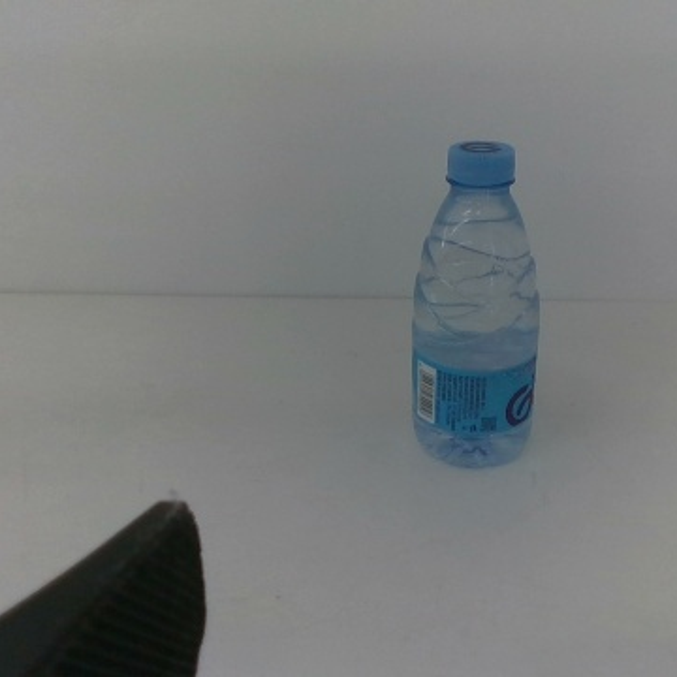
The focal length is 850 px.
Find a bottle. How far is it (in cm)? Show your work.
Position in the image: (474, 288)
Endpoints: (475, 141), (475, 467)
Size in pixels = 467 − 141 = 326 px
Physical size ≈ 16.6 cm
Distance = focal length × physical size ÷ size in pixels = 850 × 16.6 ÷ 326 = 43.3 cm
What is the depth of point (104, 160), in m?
0.610
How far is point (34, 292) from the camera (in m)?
0.645
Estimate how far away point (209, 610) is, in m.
0.353
